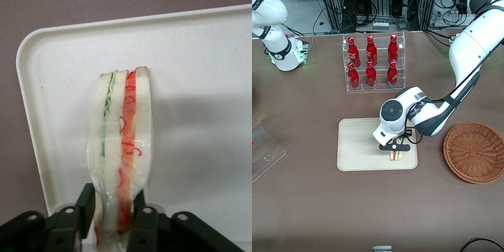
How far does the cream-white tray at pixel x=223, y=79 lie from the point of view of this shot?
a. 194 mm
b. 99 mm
a

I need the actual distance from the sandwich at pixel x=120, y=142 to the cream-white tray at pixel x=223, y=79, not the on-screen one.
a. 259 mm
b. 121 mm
b

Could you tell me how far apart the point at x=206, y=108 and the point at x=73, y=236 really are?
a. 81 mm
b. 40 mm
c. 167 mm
c

